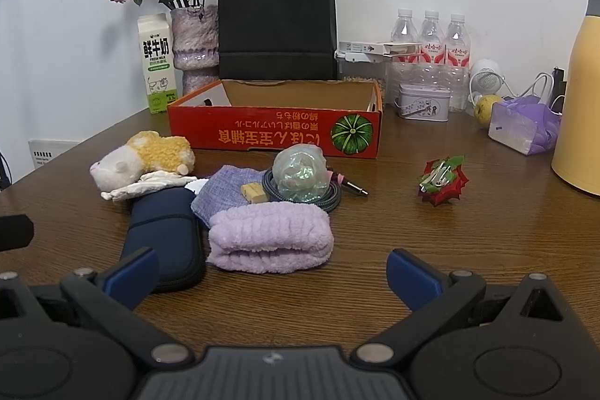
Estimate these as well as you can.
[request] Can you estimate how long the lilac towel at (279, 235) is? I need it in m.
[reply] About 0.098 m.
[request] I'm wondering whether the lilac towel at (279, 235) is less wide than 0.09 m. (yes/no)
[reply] yes
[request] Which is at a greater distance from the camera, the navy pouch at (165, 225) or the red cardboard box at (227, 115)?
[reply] That's the red cardboard box.
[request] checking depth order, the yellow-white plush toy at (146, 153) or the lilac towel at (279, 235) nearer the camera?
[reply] That's the lilac towel.
